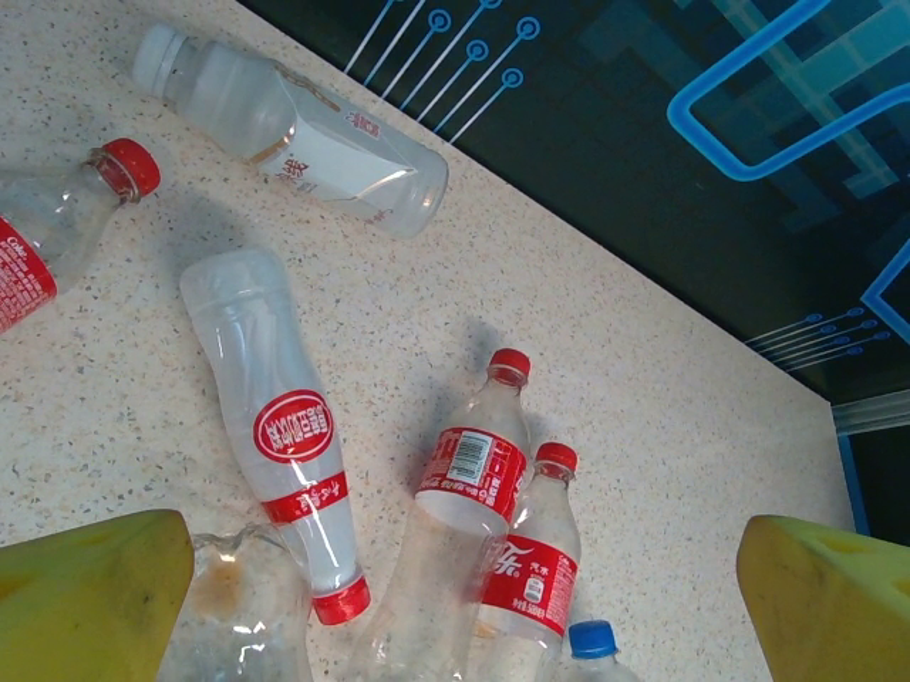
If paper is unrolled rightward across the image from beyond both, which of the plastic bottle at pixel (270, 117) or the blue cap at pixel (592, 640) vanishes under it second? the blue cap
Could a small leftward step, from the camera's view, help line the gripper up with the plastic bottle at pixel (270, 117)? yes
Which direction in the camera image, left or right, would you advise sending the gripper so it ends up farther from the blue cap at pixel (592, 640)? left
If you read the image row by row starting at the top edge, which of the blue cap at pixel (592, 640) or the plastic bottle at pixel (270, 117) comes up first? the plastic bottle
